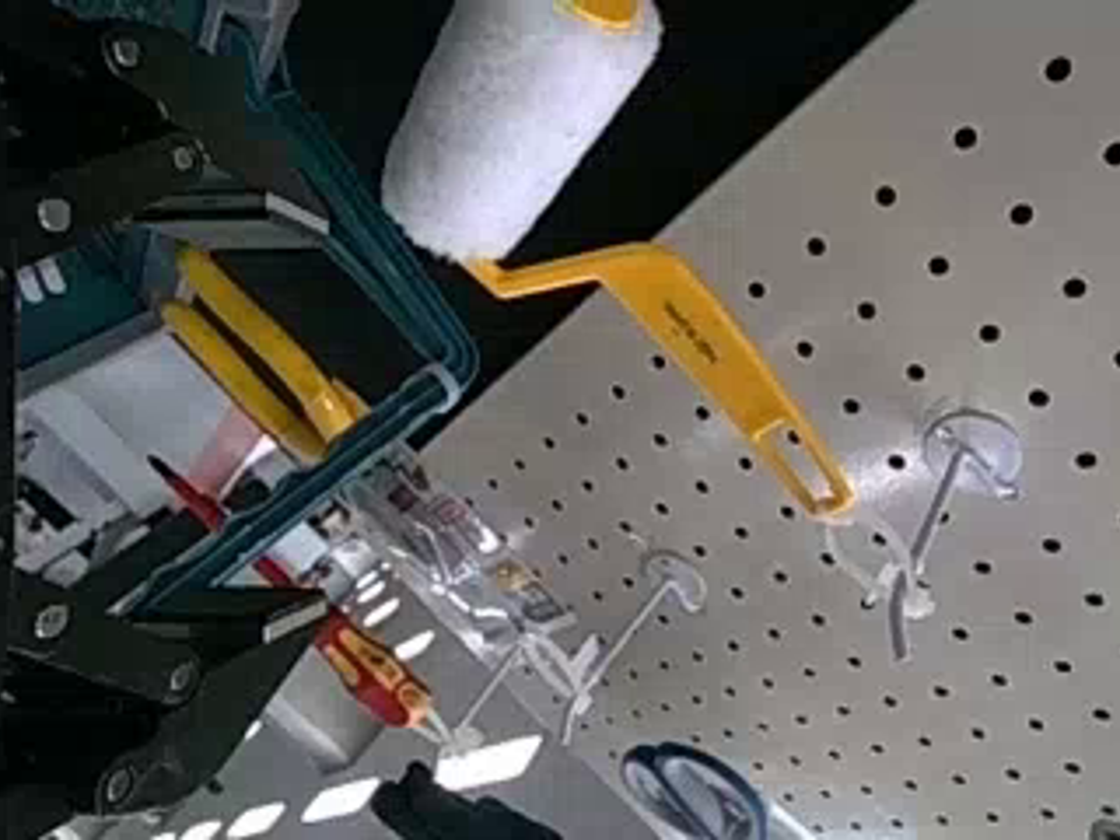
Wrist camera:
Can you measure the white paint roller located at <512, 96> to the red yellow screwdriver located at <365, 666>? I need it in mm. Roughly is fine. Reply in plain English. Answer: approx 345 mm
